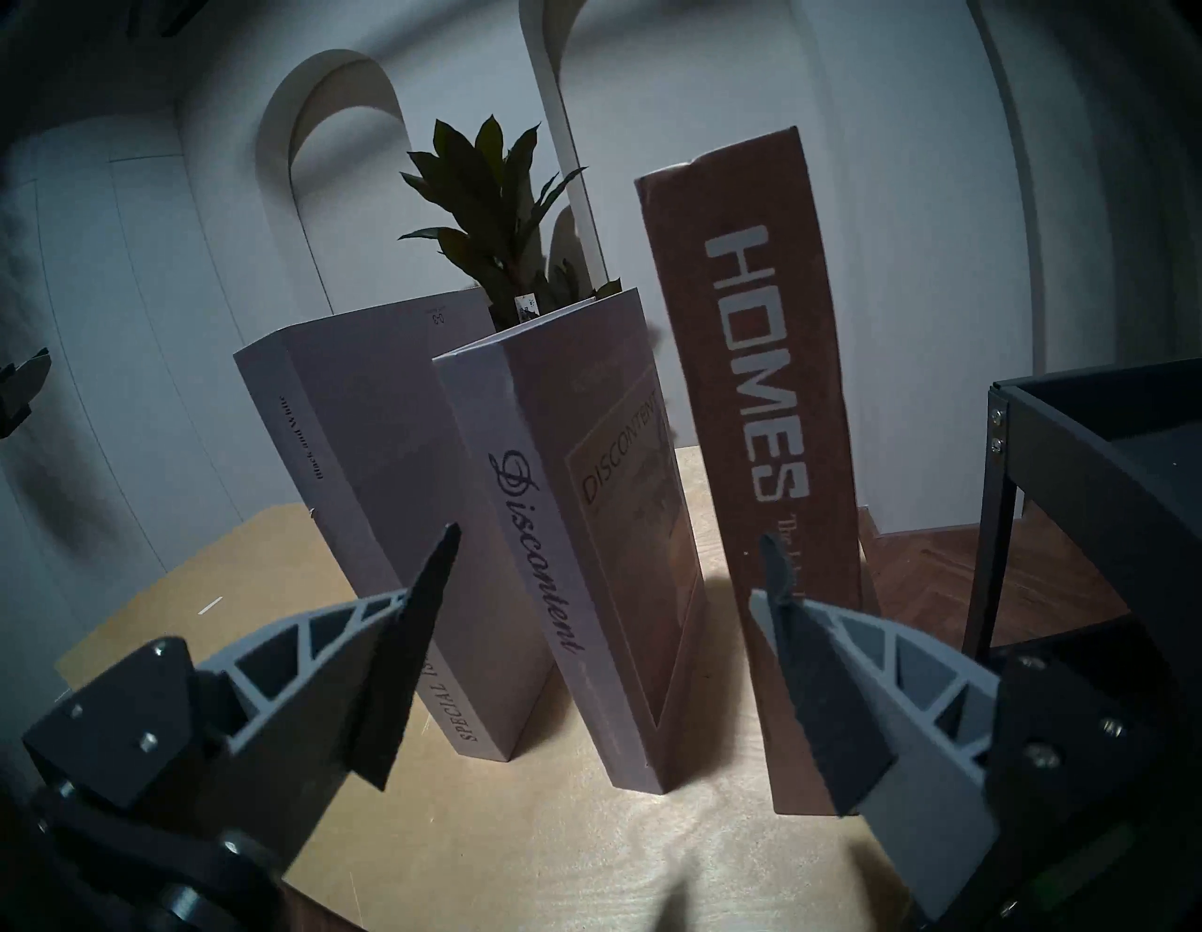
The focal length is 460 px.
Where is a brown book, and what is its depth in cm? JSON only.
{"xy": [732, 221], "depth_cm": 10.3}
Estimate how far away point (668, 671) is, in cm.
25.0
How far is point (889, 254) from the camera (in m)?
1.160
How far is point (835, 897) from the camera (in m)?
0.154
